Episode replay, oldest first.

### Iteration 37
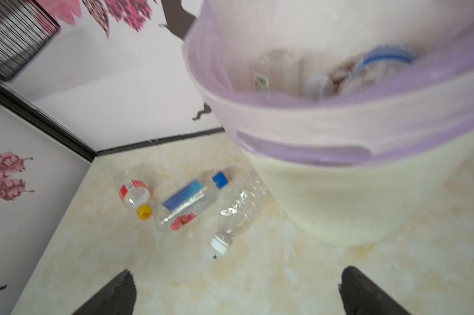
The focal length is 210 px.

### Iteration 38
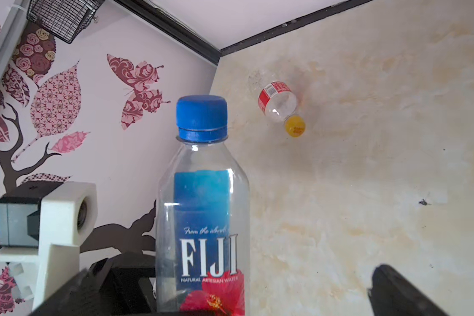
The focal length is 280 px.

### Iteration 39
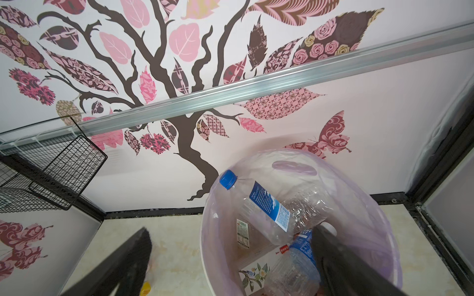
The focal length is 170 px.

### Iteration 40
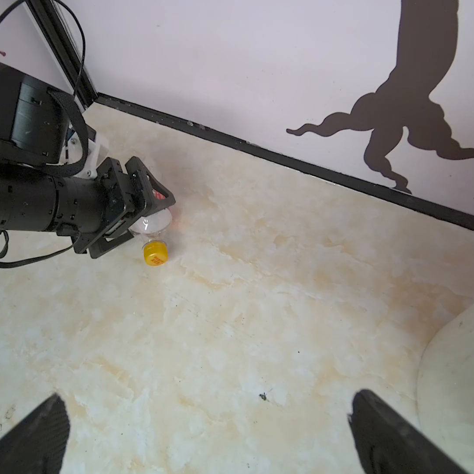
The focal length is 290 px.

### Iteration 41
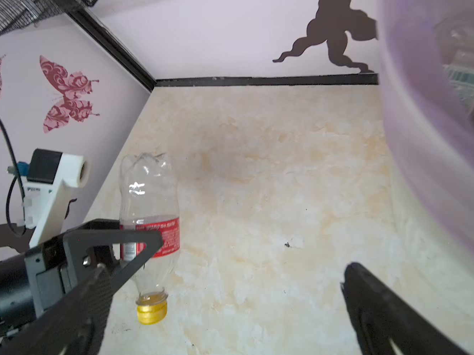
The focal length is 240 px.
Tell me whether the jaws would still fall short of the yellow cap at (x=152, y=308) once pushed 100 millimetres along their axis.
No

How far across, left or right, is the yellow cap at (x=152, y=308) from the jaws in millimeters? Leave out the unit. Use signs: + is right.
-65

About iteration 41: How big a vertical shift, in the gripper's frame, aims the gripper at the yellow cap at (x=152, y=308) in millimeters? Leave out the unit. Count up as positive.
-122

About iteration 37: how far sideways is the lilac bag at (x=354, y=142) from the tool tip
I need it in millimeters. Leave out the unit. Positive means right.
+62

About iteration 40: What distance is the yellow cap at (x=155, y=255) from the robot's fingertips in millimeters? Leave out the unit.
300

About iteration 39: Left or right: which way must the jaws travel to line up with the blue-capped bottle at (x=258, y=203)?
right

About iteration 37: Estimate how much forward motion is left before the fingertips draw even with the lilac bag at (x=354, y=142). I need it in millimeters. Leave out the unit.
45

